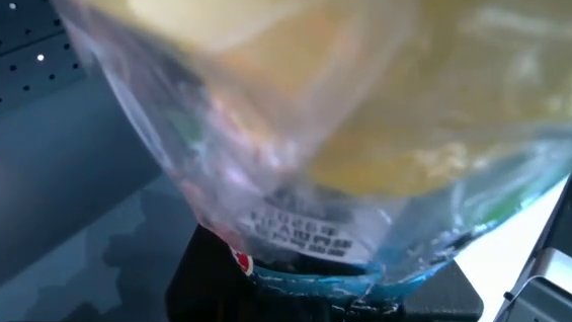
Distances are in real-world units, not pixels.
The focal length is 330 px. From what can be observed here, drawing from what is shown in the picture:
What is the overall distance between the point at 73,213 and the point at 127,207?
4.1cm

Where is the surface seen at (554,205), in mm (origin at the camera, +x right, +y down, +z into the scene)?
(464, 76, 584)

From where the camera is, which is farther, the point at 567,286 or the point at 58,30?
the point at 567,286

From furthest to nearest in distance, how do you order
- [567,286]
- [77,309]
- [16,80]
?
[567,286] → [16,80] → [77,309]

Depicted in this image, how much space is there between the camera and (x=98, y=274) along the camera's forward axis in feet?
0.799

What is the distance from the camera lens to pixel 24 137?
11.45 inches

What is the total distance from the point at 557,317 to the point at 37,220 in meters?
0.593

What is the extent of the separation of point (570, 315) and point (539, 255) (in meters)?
0.078

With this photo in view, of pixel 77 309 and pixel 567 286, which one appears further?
pixel 567 286

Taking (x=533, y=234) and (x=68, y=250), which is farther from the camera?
(x=533, y=234)

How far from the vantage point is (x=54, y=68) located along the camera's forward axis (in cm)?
31.1

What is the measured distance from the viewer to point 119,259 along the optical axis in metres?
0.253

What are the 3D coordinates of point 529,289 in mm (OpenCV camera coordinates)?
(324, 170, 449)

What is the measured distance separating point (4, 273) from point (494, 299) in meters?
0.563

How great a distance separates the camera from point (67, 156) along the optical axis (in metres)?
0.291

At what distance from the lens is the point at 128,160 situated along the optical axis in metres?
0.302

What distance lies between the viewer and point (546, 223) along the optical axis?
21.72 inches

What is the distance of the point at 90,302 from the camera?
0.233 meters

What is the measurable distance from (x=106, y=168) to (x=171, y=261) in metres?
0.106

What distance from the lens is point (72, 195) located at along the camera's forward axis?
272 millimetres

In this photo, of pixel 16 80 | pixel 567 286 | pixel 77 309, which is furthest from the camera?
pixel 567 286

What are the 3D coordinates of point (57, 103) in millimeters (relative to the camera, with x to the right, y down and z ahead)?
(-226, -56, 318)

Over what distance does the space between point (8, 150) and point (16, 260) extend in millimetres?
104
